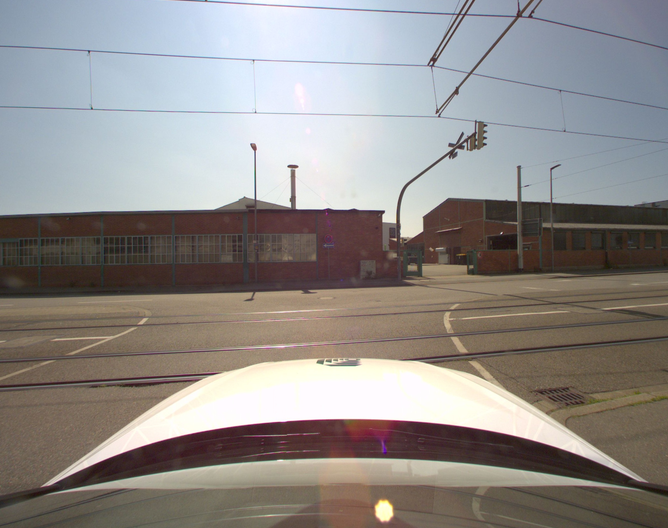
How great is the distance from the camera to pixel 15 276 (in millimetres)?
19803

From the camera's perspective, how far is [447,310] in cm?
751

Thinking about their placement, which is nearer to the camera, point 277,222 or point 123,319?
point 123,319

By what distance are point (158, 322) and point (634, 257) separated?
40112mm

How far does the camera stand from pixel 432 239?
131 feet

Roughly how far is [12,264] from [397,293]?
91.4ft

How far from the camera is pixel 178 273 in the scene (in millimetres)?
19014

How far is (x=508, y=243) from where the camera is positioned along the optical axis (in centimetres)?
3326

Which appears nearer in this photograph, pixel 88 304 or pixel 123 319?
pixel 123 319

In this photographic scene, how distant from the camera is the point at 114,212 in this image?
61.5 ft

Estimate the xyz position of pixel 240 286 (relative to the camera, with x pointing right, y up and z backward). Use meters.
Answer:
(-6.21, -1.43, -17.85)

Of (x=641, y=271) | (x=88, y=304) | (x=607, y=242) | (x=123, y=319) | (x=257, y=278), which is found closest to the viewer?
(x=123, y=319)

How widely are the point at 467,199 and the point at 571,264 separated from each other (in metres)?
12.3

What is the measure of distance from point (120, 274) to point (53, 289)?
452cm

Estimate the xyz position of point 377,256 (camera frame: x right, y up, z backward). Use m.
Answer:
(3.27, 0.60, -20.35)

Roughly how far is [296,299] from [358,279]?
9.55 meters

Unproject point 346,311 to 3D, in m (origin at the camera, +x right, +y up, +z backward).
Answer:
(0.36, -1.36, -7.87)

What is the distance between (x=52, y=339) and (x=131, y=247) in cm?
1627

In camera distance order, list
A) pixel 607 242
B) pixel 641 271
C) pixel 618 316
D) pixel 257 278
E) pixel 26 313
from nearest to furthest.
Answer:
pixel 618 316, pixel 26 313, pixel 257 278, pixel 641 271, pixel 607 242

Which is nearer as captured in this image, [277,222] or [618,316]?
[618,316]

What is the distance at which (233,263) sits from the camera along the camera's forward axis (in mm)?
19016

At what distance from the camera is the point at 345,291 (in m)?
13.9

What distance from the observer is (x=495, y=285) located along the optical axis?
15252 mm
